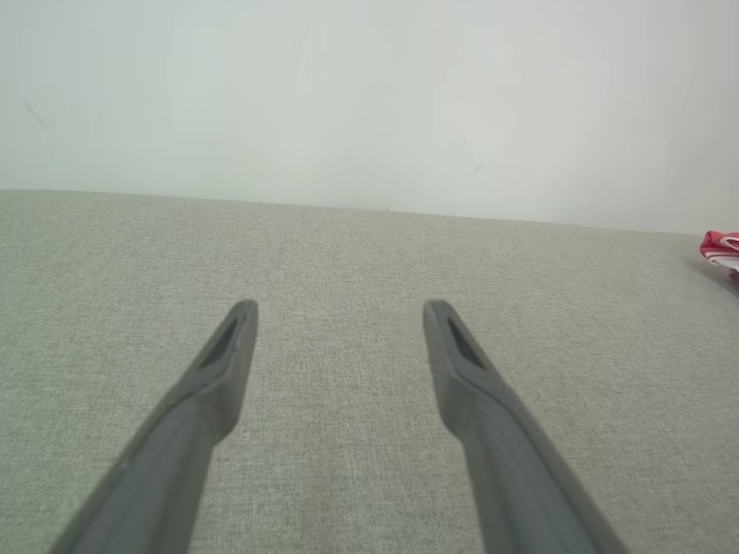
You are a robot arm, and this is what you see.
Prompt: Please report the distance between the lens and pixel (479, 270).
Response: Approx. 343 mm

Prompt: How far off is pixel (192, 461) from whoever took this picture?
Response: Approx. 68 mm

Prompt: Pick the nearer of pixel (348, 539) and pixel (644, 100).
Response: Pixel (348, 539)

